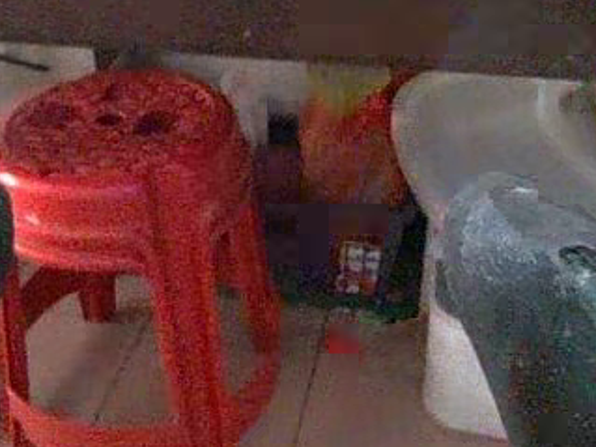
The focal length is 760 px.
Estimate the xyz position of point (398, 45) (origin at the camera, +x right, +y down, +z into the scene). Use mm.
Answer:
(67, -122, 526)

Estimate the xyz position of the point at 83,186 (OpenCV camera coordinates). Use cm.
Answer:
(-21.2, -3.7, 72.9)

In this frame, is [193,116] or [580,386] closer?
[580,386]

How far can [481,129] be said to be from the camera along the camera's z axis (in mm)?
1103

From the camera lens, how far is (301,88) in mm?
1150

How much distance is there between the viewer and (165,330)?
2.649ft

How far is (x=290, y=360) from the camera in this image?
117.6cm

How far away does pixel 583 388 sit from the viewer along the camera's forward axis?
7.7 centimetres

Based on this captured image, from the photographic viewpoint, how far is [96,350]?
115.7cm

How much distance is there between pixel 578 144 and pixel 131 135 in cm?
61.8

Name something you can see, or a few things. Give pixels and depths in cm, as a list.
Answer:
- red stool (122, 230): 74.0 cm

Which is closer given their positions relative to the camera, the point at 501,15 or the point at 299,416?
the point at 501,15

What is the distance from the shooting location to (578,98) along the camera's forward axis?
1.177 metres

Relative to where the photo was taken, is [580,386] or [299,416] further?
[299,416]

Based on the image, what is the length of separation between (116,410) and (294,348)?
0.285 metres

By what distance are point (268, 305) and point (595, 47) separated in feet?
2.136

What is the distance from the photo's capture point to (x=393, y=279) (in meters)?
1.215

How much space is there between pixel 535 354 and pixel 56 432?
903 millimetres
